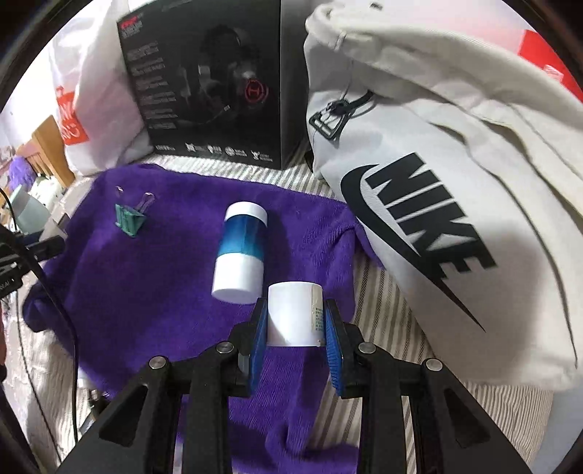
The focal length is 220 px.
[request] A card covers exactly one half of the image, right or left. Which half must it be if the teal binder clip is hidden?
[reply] Left.
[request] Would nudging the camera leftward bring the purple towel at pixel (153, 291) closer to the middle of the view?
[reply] Yes.
